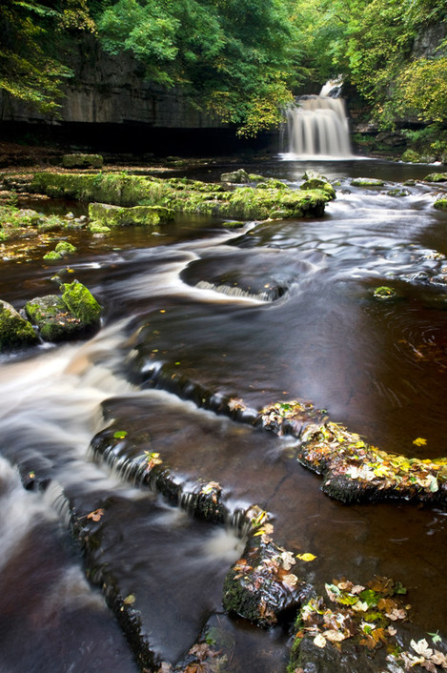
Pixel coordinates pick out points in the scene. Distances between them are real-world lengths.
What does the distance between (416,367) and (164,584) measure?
3256 mm

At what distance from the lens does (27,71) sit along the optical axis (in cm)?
1769

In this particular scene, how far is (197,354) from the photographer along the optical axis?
4723 millimetres

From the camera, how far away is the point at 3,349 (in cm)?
514

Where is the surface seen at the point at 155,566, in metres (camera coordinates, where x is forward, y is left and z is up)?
(2.47, 0.41, -1.39)

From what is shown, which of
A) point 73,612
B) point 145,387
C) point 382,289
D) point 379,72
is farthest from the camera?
point 379,72

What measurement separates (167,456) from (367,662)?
1833mm

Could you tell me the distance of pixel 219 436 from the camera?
11.2ft

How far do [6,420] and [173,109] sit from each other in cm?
2499

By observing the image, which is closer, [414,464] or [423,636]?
[423,636]

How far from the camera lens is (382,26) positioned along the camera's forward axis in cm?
2809

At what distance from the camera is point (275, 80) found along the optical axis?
1081 inches

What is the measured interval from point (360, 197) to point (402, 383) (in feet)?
40.9

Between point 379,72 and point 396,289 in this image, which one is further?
point 379,72

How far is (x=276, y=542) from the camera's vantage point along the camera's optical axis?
238 centimetres

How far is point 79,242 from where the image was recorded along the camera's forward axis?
33.7ft

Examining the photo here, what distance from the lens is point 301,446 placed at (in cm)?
315

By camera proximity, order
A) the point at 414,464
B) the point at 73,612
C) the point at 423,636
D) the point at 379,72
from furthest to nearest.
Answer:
the point at 379,72 → the point at 414,464 → the point at 73,612 → the point at 423,636

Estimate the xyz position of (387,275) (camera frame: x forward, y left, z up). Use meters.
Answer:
(7.35, -2.95, 1.09)

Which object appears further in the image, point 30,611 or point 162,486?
point 162,486

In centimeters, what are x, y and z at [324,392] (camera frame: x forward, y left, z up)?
(382, -95, -52)

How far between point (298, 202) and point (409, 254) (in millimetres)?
4768

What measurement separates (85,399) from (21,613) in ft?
7.86
